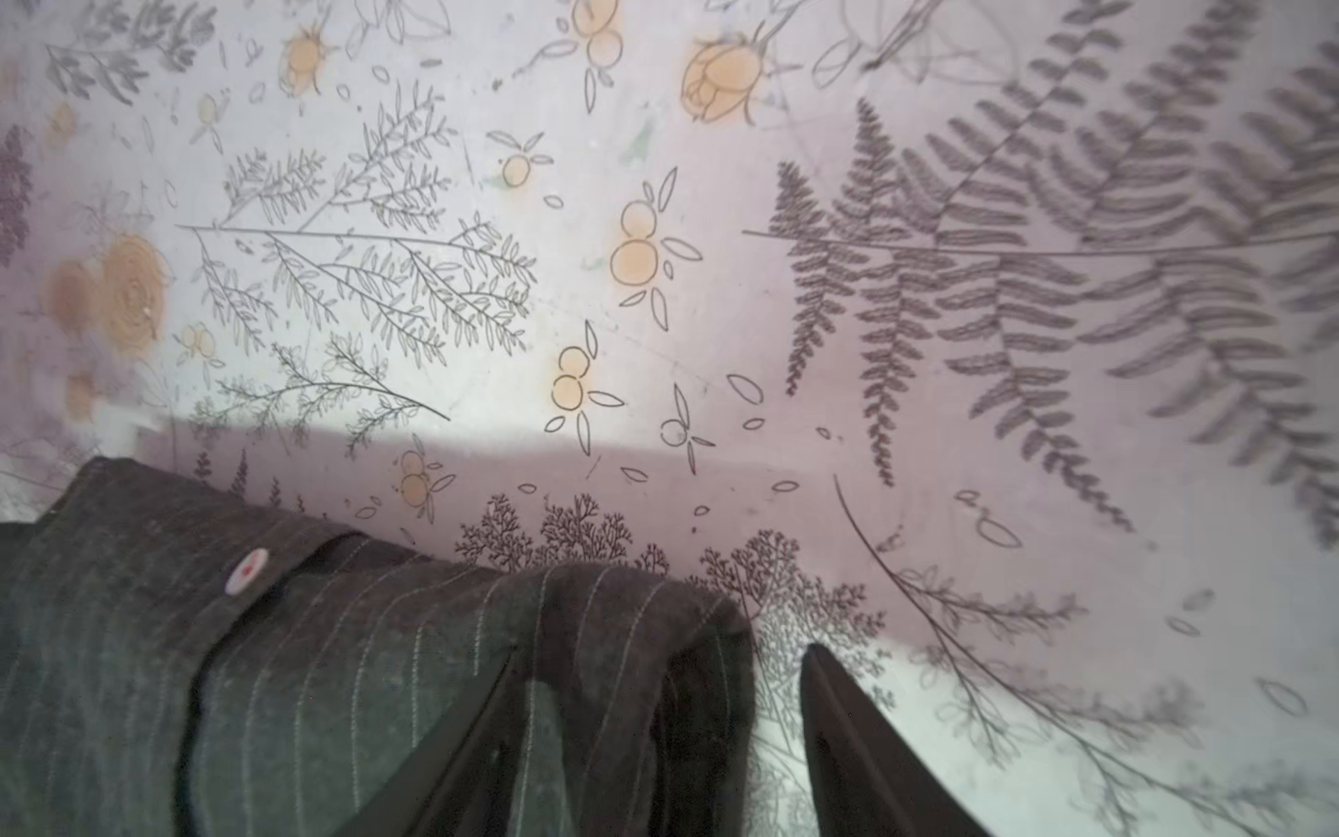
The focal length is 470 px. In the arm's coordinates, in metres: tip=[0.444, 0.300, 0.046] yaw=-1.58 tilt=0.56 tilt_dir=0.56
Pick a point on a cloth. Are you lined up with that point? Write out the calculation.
Cloth: at (197, 710)
Going straight down, the gripper lands at: (657, 676)
Gap right in the image ≈ -0.097 m
Gap up in the image ≈ -0.012 m
Image right, in the arm's axes = (cos(yaw), sin(yaw)) = (cos(-1.58), sin(-1.58)) = (-0.009, -1.000)
Image up, in the arm's axes = (-sin(yaw), cos(yaw)) = (1.000, -0.009)
Move = gap right · image right + gap up · image up = -0.097 · (-0.009, -1.000) + (-0.012) · (1.000, -0.009) = (-0.011, 0.097) m
New position = tip + move = (0.444, 0.300) + (-0.011, 0.097) = (0.433, 0.397) m
Length of the move = √((-0.011)² + 0.097²) = 0.098 m
Lined up (within 0.02 m)? 0.098 ≥ 0.02, so no
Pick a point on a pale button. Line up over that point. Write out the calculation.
Pale button: at (244, 573)
Going straight down, the gripper lands at: (657, 676)
Gap right in the image ≈ -0.107 m
Gap up in the image ≈ 0.010 m
Image right, in the arm's axes = (cos(yaw), sin(yaw)) = (cos(-1.58), sin(-1.58)) = (-0.009, -1.000)
Image up, in the arm's axes = (-sin(yaw), cos(yaw)) = (1.000, -0.009)
Move = gap right · image right + gap up · image up = -0.107 · (-0.009, -1.000) + 0.010 · (1.000, -0.009) = (0.011, 0.107) m
New position = tip + move = (0.444, 0.300) + (0.011, 0.107) = (0.455, 0.407) m
Length of the move = √(0.011² + 0.107²) = 0.108 m
Already lined up (within 0.02 m)? 0.108 ≥ 0.02, so no
